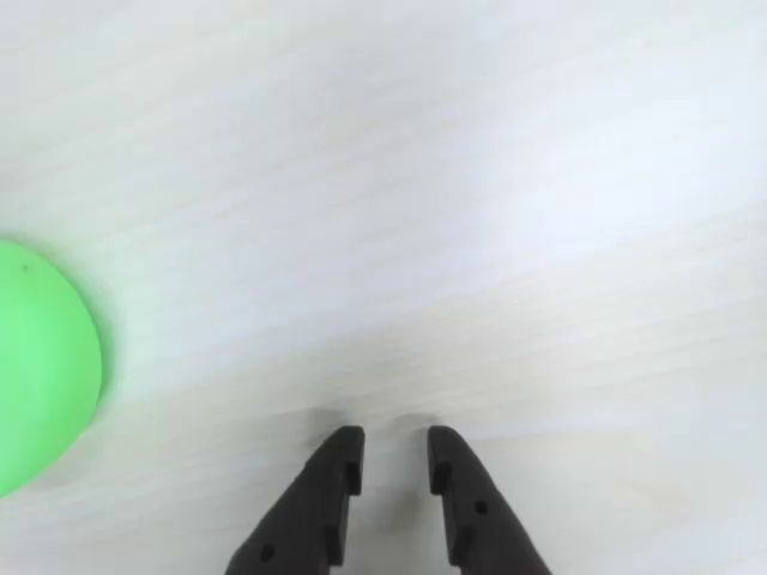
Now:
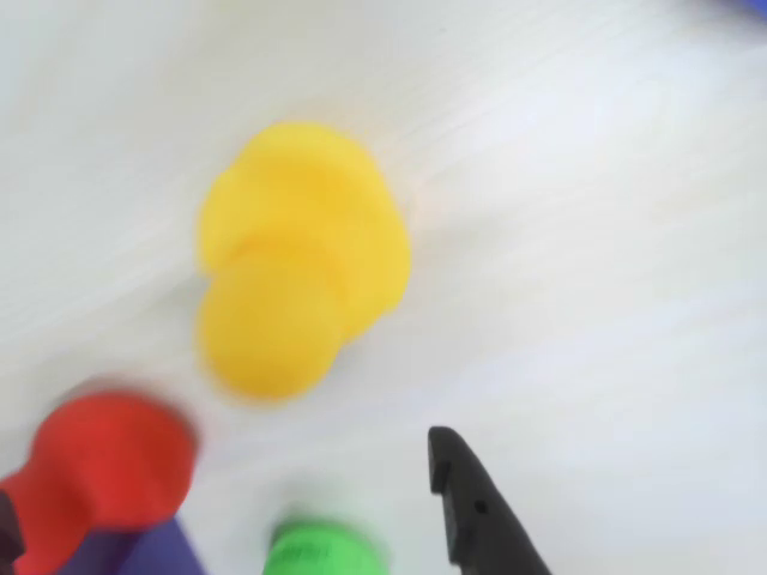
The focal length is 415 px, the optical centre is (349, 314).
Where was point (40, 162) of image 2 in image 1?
out of view
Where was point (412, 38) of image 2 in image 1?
out of view
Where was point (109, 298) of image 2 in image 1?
out of view
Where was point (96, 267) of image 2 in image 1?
out of view
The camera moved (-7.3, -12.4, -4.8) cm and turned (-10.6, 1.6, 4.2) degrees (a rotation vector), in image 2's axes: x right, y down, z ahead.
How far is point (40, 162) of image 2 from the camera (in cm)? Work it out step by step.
Match in image 1: out of view, so can't triangulate
Estimated depth ≈ 16.9 cm
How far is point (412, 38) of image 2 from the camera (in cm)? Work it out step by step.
Match in image 1: out of view, so can't triangulate
Estimated depth ≈ 14.3 cm
